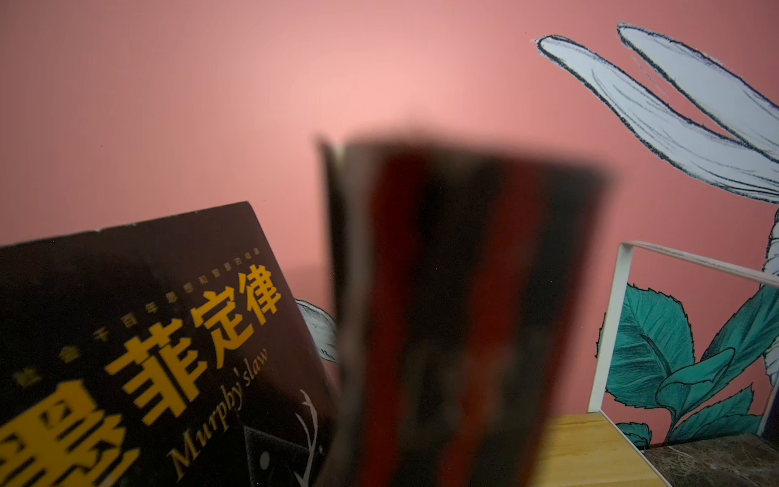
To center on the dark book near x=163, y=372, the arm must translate left.
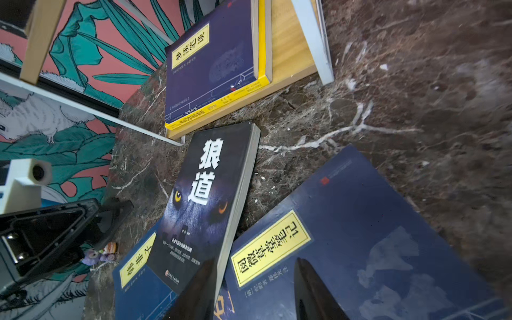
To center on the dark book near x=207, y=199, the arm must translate left.
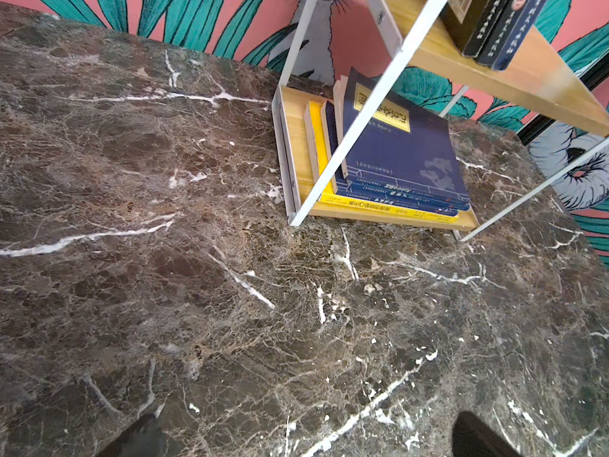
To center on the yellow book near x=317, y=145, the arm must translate right.
